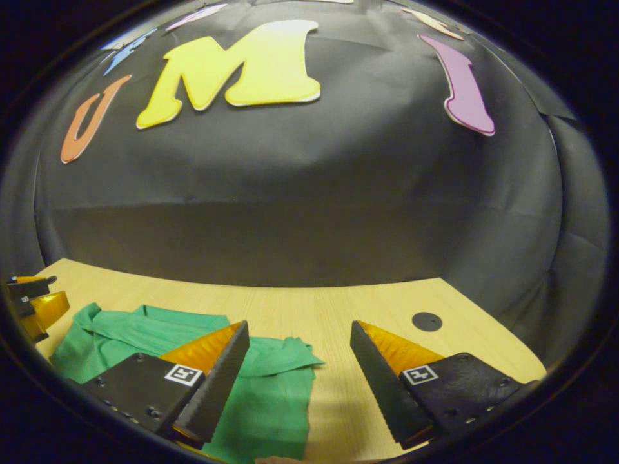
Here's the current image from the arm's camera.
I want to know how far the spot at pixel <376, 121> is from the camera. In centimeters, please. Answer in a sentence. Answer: The range from the camera to the spot at pixel <376, 121> is 24.8 centimetres.
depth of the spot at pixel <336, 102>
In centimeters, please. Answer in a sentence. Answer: From where the picture was taken, the spot at pixel <336, 102> is about 24.4 centimetres away.
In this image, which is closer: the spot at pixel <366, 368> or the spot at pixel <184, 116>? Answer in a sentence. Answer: For the spot at pixel <366, 368> versus the spot at pixel <184, 116>, closer to the camera is the spot at pixel <366, 368>.
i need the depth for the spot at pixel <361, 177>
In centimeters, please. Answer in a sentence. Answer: Along the camera's viewing axis, the spot at pixel <361, 177> is 27.7 centimetres out.
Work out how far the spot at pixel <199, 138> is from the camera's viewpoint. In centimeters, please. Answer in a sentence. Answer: From the lens, the spot at pixel <199, 138> is about 24.9 centimetres away.
